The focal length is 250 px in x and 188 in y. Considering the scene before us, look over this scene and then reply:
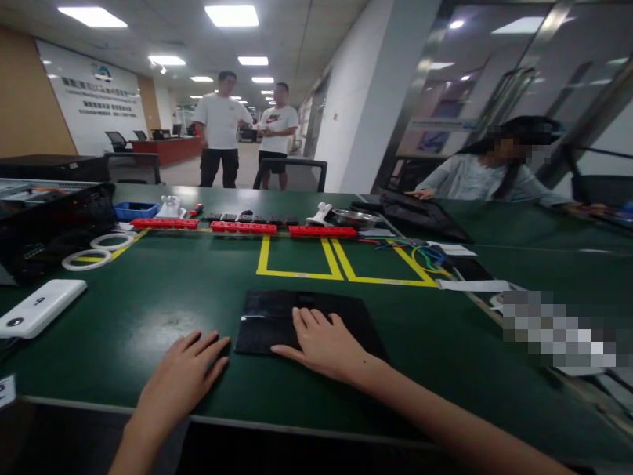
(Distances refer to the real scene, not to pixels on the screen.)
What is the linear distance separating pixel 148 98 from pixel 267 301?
951.8 centimetres

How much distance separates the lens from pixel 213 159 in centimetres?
285.8

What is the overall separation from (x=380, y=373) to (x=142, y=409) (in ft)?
0.896

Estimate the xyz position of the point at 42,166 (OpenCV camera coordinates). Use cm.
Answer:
(-115.1, -41.1, 82.7)

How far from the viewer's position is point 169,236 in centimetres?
65.9

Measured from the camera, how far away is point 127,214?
28.19 inches

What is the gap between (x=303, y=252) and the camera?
27.27 inches

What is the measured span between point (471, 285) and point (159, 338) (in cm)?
62.4

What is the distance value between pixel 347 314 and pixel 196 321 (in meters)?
0.259

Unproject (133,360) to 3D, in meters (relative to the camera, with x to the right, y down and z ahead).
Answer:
(-0.250, 0.230, 0.298)

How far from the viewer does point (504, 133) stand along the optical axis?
4.026 feet

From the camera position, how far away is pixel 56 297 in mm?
335

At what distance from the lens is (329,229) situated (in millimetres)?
780

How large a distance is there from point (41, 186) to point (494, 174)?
1.987 meters

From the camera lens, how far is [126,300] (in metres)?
0.398

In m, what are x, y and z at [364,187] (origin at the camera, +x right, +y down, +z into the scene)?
(0.486, -0.726, 2.979)

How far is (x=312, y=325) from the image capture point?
0.384m
